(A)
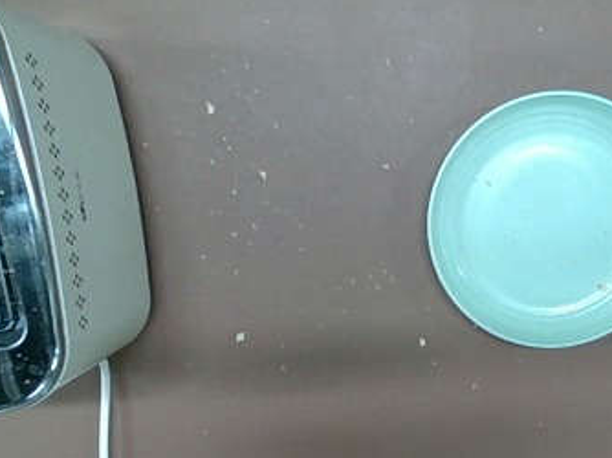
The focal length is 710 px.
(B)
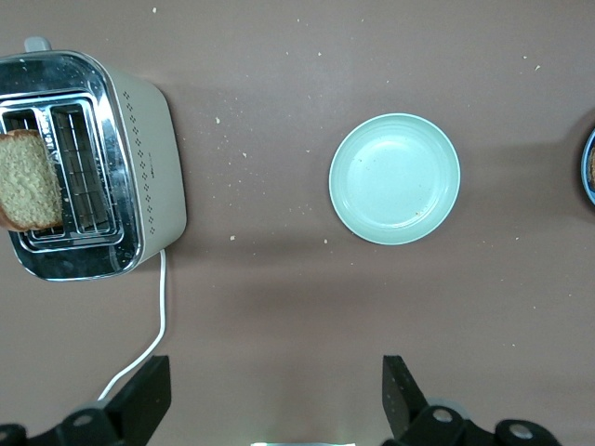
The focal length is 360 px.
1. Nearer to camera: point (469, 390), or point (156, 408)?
point (156, 408)
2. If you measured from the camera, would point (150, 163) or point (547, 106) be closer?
point (150, 163)
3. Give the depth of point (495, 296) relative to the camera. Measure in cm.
60.5
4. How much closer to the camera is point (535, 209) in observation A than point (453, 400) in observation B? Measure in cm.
9.1
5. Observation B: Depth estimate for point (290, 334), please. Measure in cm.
62.2
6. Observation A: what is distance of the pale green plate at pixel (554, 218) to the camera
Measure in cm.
55.5
